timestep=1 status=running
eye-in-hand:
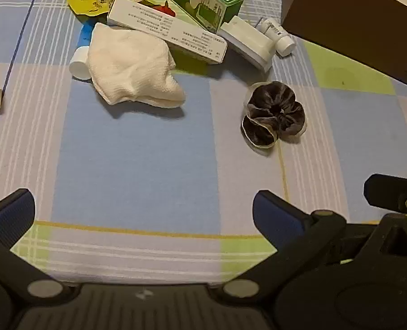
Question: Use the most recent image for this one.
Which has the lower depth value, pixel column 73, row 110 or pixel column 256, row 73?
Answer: pixel column 73, row 110

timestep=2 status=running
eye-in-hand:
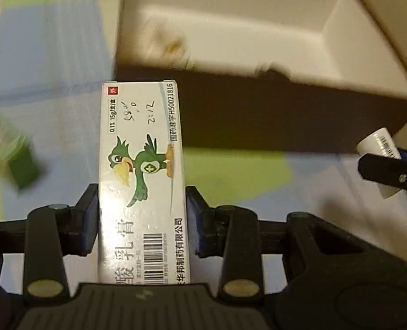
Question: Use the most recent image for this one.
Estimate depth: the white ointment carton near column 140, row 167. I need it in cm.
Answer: approximately 14.4 cm

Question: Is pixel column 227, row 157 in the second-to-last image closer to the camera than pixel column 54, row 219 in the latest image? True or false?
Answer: false

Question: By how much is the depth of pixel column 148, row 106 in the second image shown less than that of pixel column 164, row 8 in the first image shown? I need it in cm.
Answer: 19.5 cm

